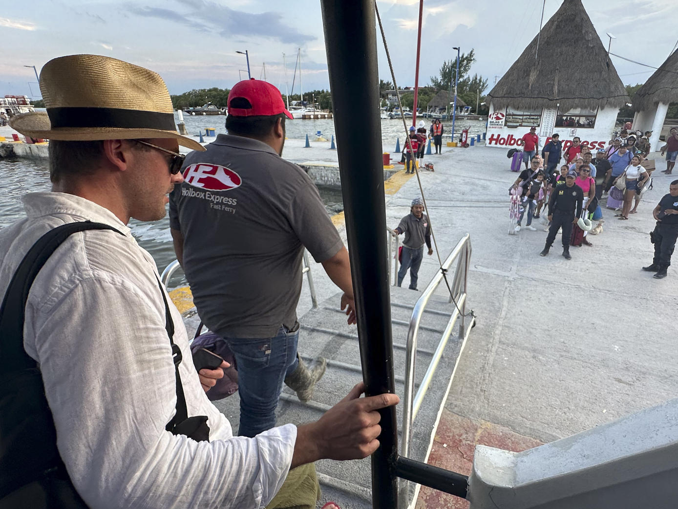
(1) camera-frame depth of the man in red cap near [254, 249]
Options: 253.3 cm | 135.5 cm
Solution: 135.5 cm
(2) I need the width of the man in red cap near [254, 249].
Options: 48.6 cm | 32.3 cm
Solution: 48.6 cm
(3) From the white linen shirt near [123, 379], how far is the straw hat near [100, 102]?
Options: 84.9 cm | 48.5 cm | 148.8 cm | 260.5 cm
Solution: 48.5 cm
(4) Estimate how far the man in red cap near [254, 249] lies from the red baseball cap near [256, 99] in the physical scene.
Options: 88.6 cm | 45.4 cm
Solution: 45.4 cm
